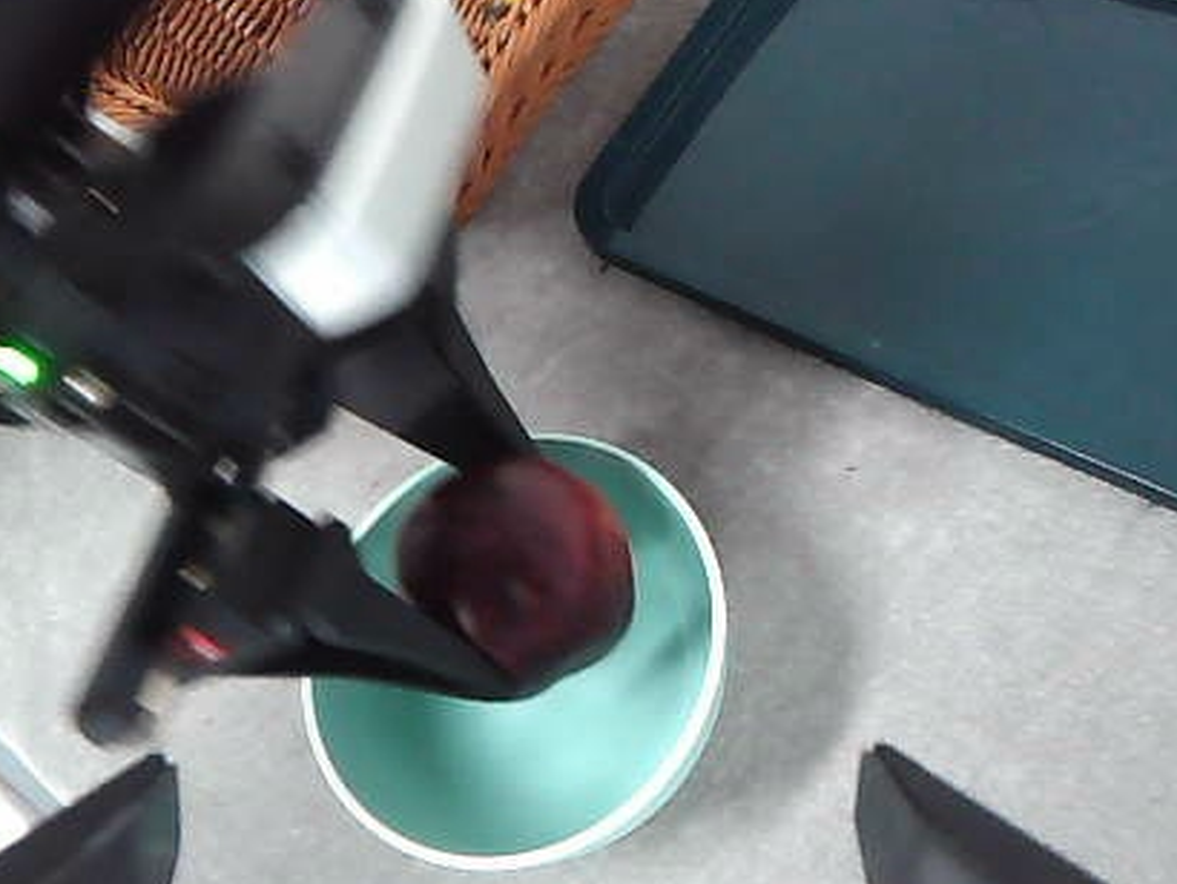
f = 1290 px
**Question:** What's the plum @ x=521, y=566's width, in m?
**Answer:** approx. 0.052 m

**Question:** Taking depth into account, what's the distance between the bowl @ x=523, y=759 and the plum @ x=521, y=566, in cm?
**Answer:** approx. 12.4 cm

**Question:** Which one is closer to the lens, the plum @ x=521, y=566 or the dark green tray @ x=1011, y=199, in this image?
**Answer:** the plum

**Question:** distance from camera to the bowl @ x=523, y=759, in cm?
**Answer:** approx. 38.3 cm

